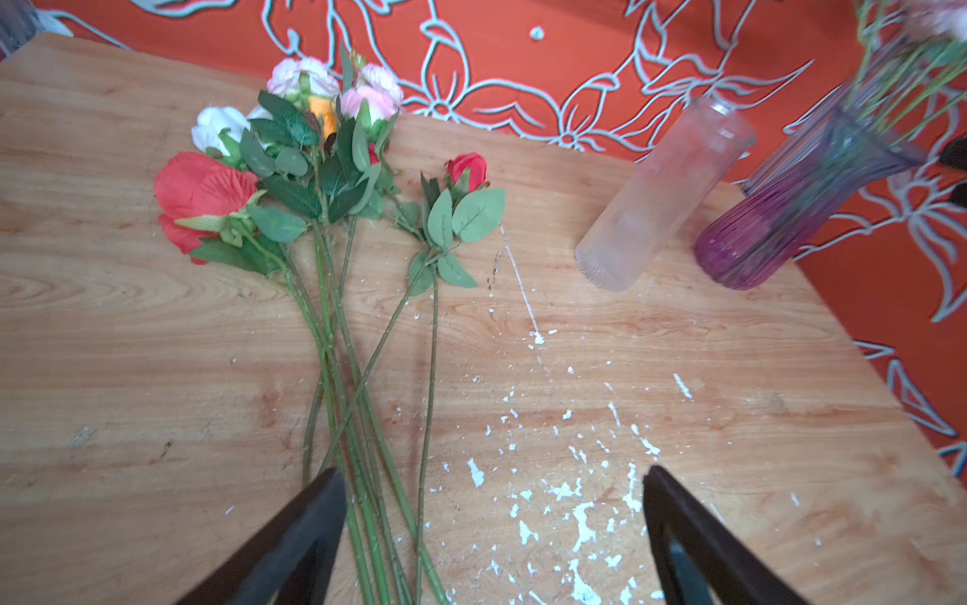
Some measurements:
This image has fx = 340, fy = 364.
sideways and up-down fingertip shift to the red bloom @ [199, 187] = 239 mm to the left; 33 mm up
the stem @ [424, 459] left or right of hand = left
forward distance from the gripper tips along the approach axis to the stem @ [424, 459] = 115 mm
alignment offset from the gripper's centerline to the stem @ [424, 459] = 48 mm to the left; 132 mm down
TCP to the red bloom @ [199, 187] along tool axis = 228 mm
